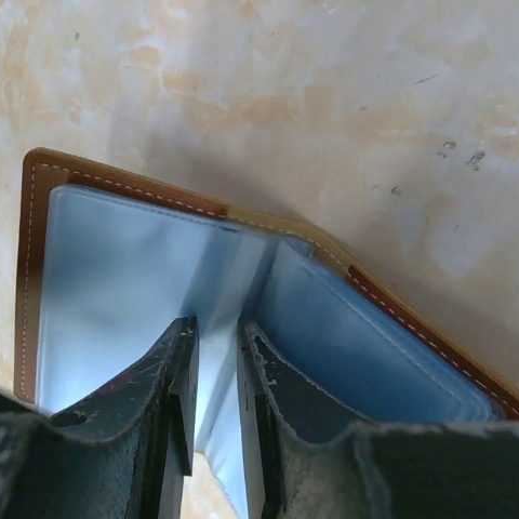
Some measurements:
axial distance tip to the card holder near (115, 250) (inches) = 0.3
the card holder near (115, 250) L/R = left
